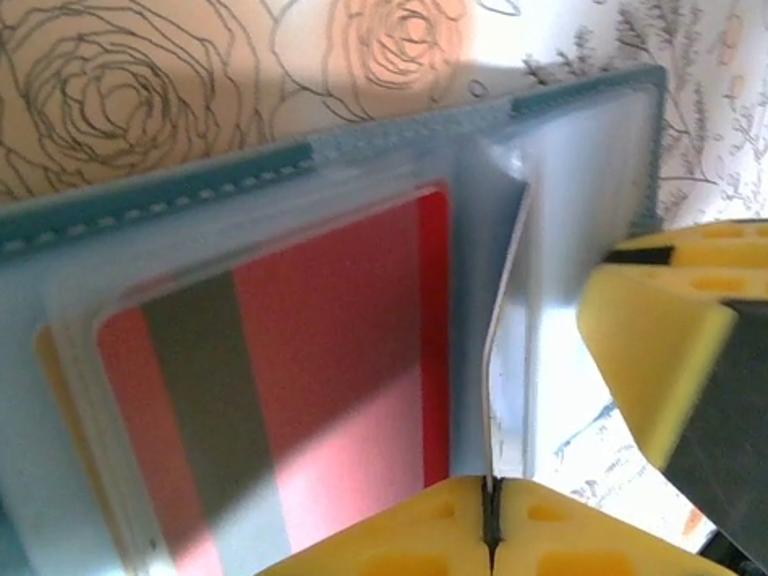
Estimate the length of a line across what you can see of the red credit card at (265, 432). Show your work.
Physical size ≈ 5.1 cm
Edges: (144, 479), (442, 365)
Size in pixels = √((442 − 144)² + (479 − 365)²) = 319 px
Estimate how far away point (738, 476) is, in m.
0.114
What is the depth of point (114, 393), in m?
0.072
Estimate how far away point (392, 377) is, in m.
0.107
